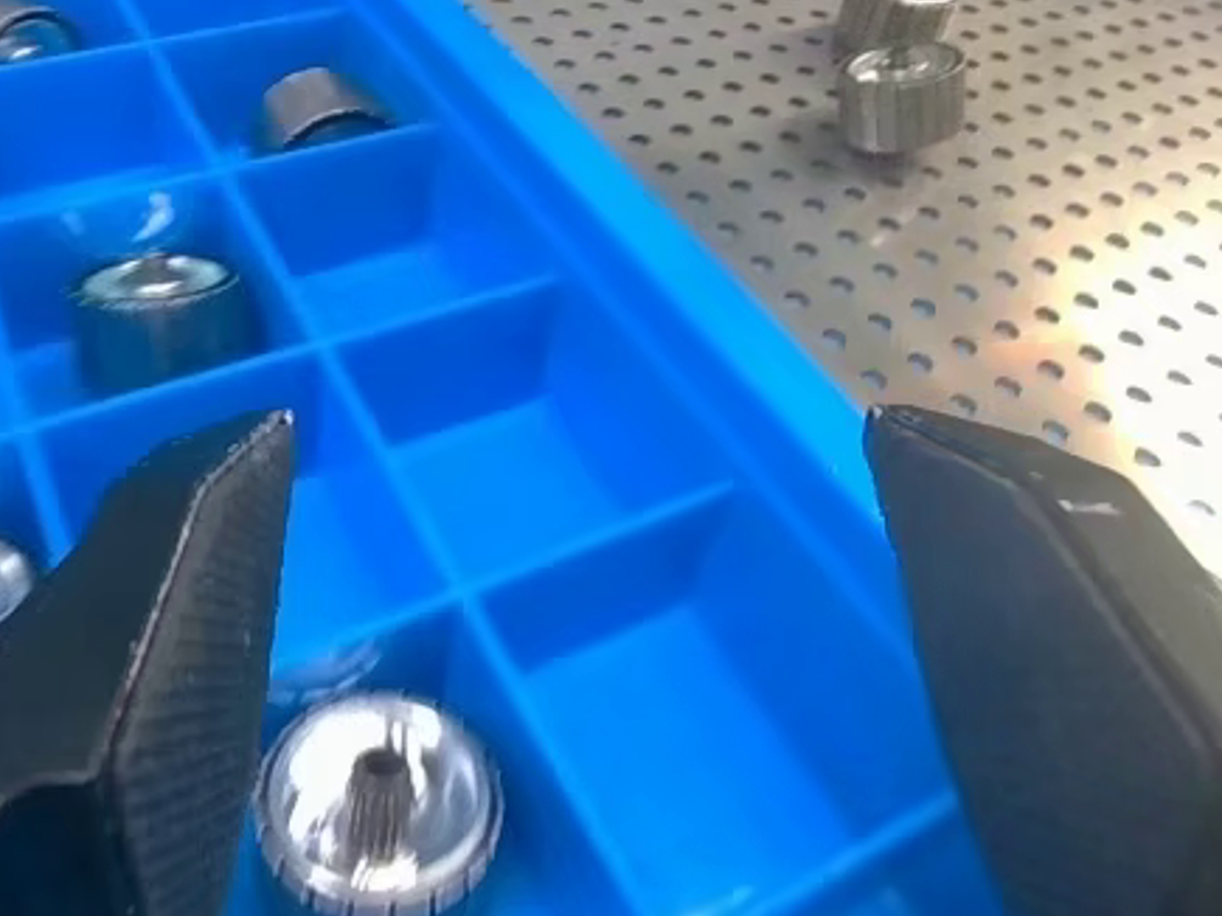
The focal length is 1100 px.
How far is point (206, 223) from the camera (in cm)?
22.9
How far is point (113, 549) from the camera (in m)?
0.075
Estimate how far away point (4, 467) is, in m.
0.176
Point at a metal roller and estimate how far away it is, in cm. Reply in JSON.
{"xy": [897, 91], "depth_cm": 31.6}
